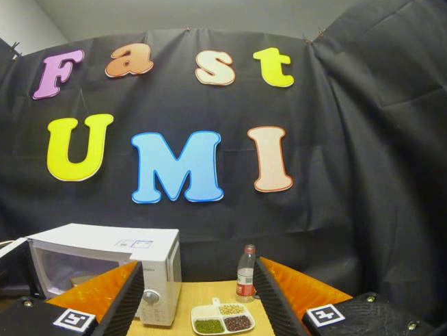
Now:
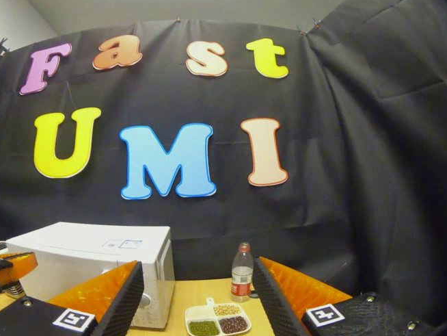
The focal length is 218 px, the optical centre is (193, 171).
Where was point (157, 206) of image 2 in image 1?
[167, 210]
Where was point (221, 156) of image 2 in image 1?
[229, 162]
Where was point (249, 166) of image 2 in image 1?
[255, 173]
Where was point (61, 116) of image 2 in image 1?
[74, 121]
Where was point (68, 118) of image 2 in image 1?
[81, 123]
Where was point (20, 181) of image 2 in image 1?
[33, 183]
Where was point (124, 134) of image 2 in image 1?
[135, 140]
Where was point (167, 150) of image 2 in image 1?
[177, 157]
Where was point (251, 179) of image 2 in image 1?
[257, 185]
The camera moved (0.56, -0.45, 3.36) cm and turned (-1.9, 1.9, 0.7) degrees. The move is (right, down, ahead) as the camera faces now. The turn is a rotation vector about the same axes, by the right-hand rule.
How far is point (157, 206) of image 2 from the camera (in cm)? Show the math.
Same point in image 1: (167, 210)
Lens distortion: too large to triangulate
Estimated depth: about 76.8 cm
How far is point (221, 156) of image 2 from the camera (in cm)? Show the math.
Same point in image 1: (229, 162)
Lens distortion: small
Without the rotation = (229, 162) rotated by (1.9, -1.9, -0.7) degrees = (222, 154)
Disparity in y = 154 - 156 = -2 px, too small to triangulate
Estimated depth: about 80.2 cm
